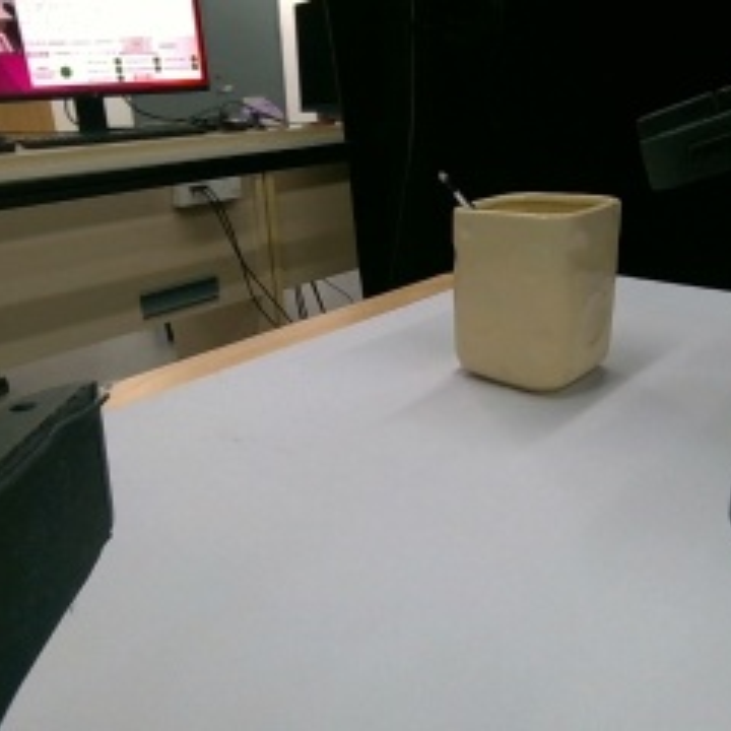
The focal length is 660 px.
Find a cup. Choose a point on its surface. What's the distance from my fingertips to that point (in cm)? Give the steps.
Where the fingertips would meet: at (405, 410), depth: about 11.4 cm
Cup: at (534, 236), depth: about 36.8 cm
Forward = object depth - fingertip depth = 36.8 - 11.4 = 25.4 cm
Right of the fingertips: about 9.4 cm
Down from the fingertips: about -8.0 cm
Straight-line distance = sqrt(forward^2 + right^2 + down^2) = sqrt(25.4^2 + 9.4^2 + (-8.0)^2) = 28.2 cm
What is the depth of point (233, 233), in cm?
162.9
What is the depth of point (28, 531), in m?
0.072
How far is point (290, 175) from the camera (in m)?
1.689
